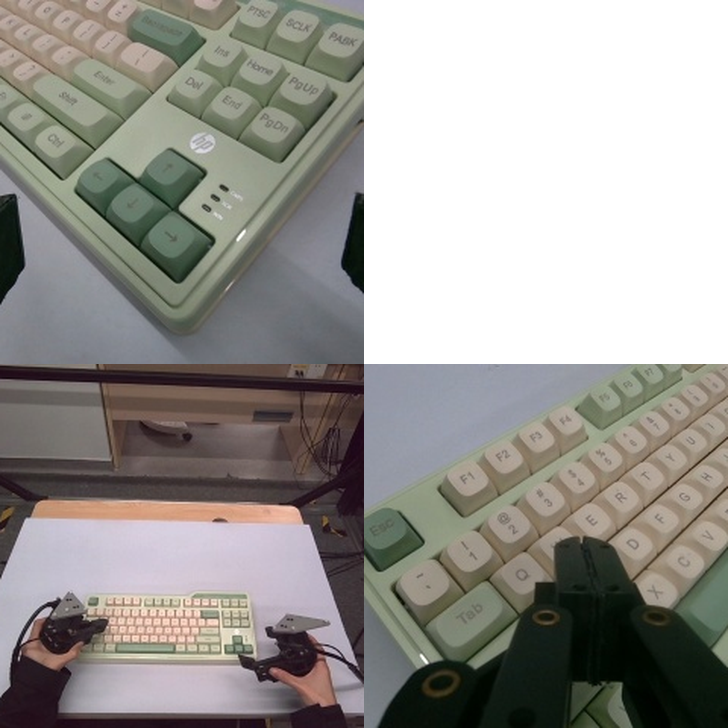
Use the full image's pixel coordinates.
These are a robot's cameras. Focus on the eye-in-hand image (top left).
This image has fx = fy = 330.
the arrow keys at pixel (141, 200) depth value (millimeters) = 118
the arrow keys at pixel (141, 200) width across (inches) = 0.7
